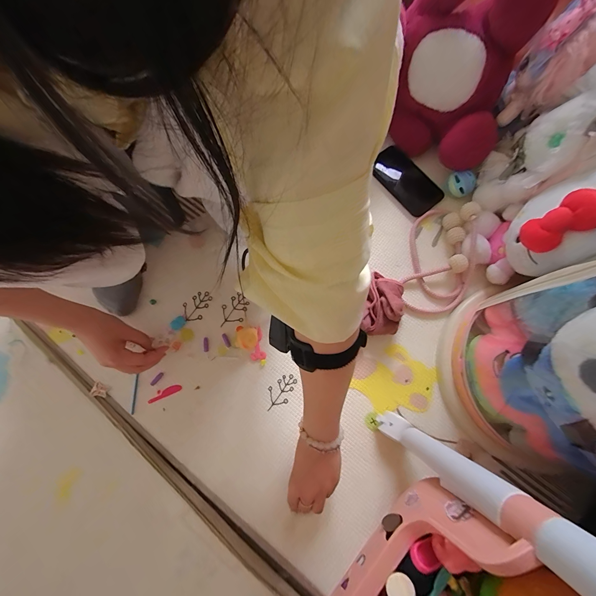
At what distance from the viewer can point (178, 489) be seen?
42.1cm

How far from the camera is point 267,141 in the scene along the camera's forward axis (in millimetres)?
129

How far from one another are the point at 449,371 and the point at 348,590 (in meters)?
0.309

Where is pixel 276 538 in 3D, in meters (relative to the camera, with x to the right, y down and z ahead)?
(-0.031, 0.355, 0.411)

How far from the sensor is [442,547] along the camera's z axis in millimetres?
246

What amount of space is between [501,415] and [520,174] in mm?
368

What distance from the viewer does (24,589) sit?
0.407 metres

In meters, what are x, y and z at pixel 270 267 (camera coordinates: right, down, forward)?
(-0.021, -0.023, 0.212)

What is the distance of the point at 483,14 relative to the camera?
0.433m

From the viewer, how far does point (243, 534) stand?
0.412 metres

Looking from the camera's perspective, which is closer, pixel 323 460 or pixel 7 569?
pixel 323 460

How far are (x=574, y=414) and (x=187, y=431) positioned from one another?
18.96 inches

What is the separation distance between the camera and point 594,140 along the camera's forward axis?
35.7 centimetres

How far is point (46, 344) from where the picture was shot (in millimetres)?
484

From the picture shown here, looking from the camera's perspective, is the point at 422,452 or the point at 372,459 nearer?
the point at 422,452

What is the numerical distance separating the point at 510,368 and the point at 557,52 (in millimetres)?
452

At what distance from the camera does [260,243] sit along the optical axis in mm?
214

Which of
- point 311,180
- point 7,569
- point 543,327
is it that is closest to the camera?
point 311,180

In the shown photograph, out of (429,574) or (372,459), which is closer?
(429,574)

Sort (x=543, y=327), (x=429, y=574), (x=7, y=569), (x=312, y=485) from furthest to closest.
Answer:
(x=7, y=569), (x=312, y=485), (x=543, y=327), (x=429, y=574)

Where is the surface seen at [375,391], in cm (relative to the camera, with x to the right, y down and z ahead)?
(12.8, 15.3, 45.6)

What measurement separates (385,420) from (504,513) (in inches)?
8.55

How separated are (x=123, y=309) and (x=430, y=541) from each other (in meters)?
0.529
